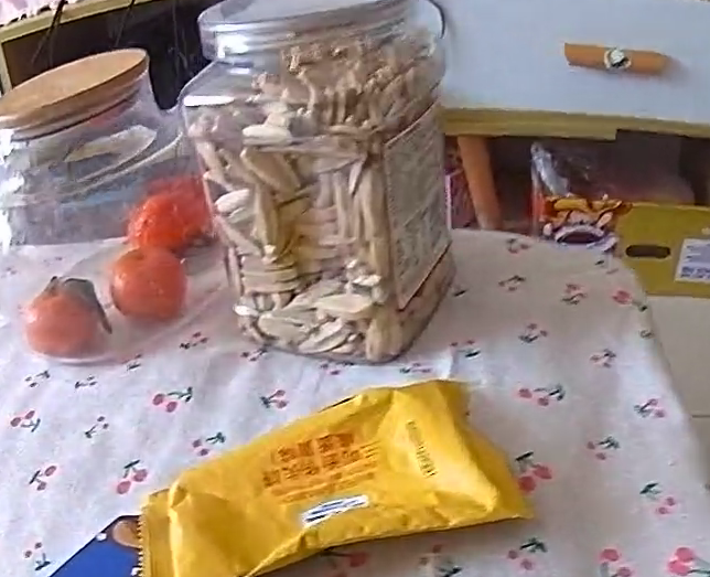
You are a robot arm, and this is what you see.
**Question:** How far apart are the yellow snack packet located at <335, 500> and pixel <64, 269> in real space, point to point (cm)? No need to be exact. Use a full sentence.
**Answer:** A string stretched from the yellow snack packet located at <335, 500> to pixel <64, 269> would measure 18 cm.

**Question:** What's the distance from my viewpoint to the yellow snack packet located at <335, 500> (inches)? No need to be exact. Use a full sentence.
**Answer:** From the viewpoint of this photo, the yellow snack packet located at <335, 500> is 9 in away.

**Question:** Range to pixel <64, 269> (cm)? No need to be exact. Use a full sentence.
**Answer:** The z-distance from the camera to pixel <64, 269> is 30 cm.

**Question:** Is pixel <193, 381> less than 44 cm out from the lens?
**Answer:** Yep.

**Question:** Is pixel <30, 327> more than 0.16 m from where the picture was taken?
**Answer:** Yep.

